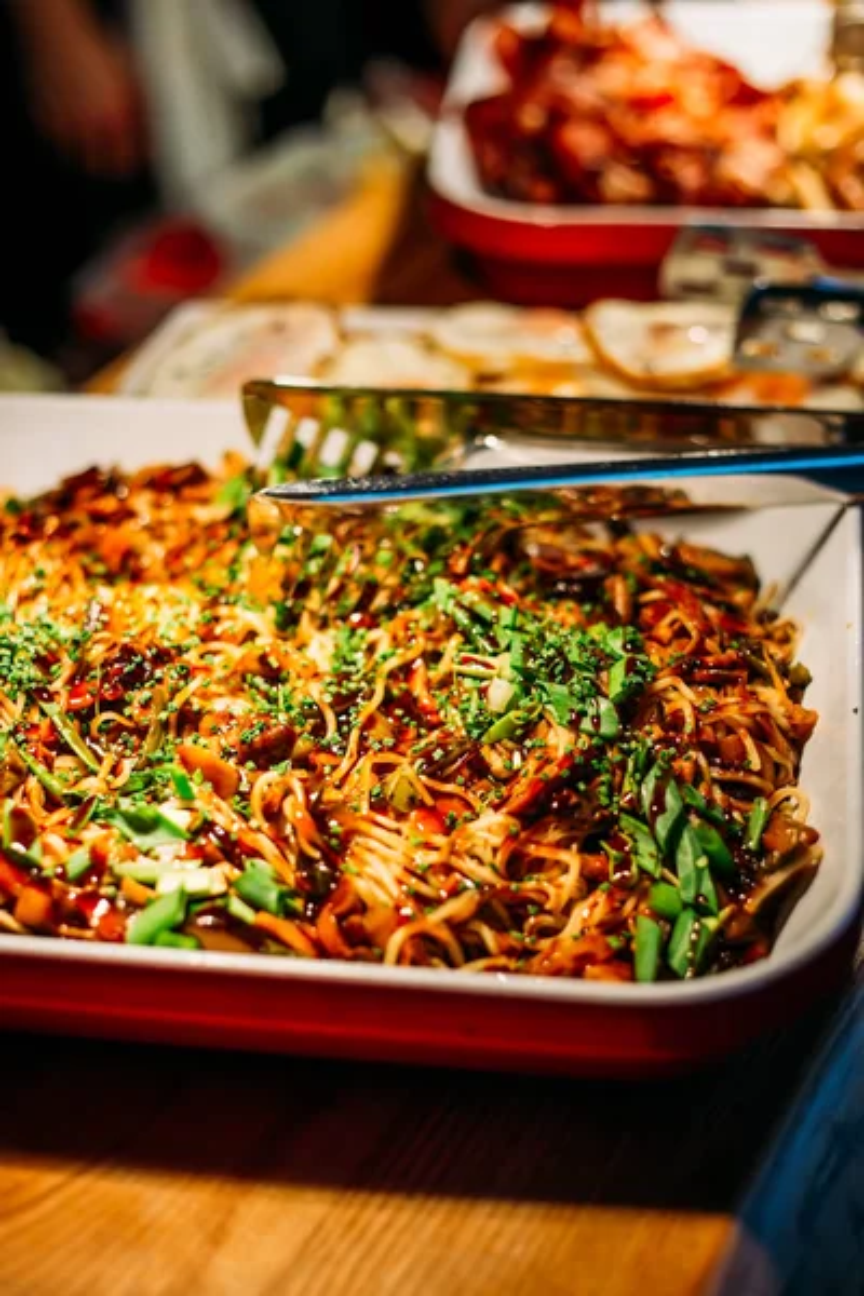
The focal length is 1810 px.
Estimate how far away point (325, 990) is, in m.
0.505
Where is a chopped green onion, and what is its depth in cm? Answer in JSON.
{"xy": [145, 826], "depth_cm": 56.5}
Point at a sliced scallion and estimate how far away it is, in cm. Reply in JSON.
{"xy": [690, 865], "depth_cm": 55.5}
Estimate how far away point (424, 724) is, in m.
0.607
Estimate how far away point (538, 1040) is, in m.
0.506
